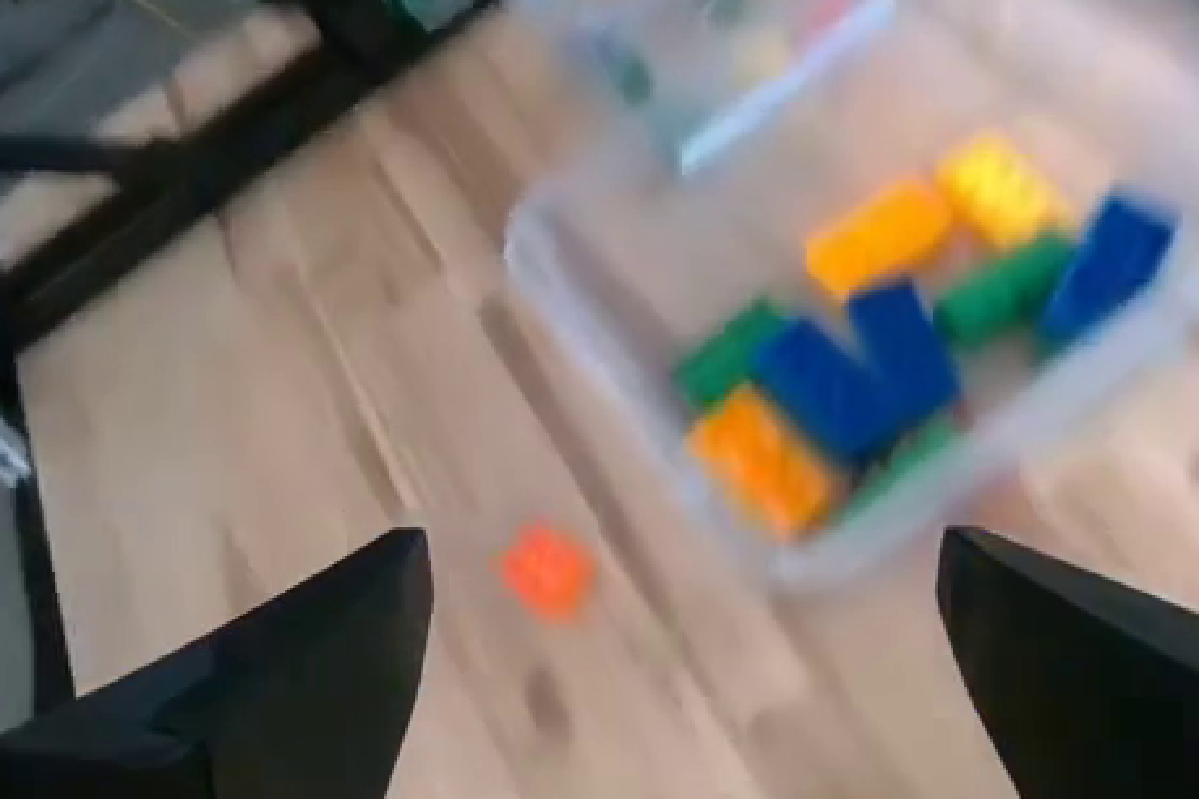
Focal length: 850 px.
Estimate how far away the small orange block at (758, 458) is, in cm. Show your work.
True size: about 7.0 cm
Edge pixels: (713, 410), (815, 519)
Size in the image = sqrt((815 - 713)^2 + (519 - 410)^2) = 149 px
Distance = focal length * true size / size in the image = 850 * 7.0 / 149 = 39.9 cm
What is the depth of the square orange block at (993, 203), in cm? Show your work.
True size: about 4.1 cm
Edge pixels: (970, 226), (1032, 167)
Size in the image = sqrt((1032 - 970)^2 + (226 - 167)^2) = 86 px
Distance = focal length * true size / size in the image = 850 * 4.1 / 86 = 40.5 cm
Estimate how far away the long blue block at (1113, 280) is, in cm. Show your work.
True size: about 2.8 cm
Edge pixels: (1074, 259), (1138, 294)
Size in the image = sqrt((1138 - 1074)^2 + (294 - 259)^2) = 73 px
Distance = focal length * true size / size in the image = 850 * 2.8 / 73 = 32.6 cm
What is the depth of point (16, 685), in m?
0.502
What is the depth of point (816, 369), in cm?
38.2
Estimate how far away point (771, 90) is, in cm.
50.0
